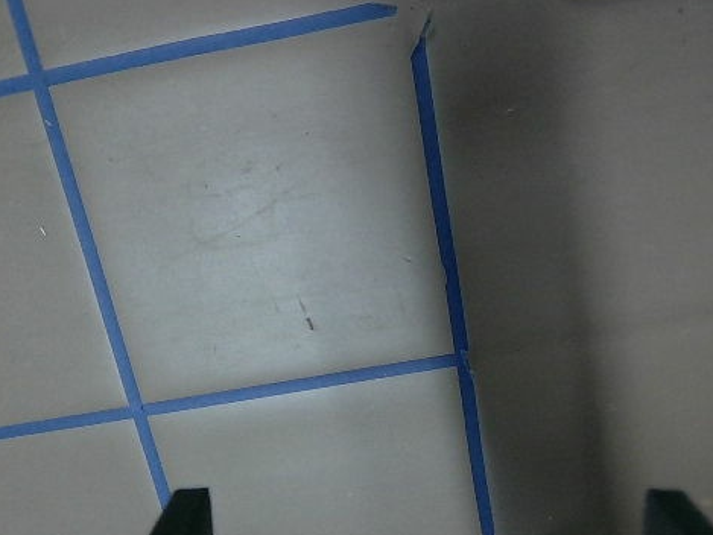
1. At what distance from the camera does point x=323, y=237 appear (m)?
Maybe 0.479 metres.
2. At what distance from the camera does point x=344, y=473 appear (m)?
Maybe 0.536 metres.
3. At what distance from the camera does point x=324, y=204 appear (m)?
Maybe 0.472 metres.
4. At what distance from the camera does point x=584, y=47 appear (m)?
Maybe 0.439 metres.
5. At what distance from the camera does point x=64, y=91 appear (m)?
Maybe 0.453 metres.
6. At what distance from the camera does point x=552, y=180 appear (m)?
Maybe 0.465 metres.
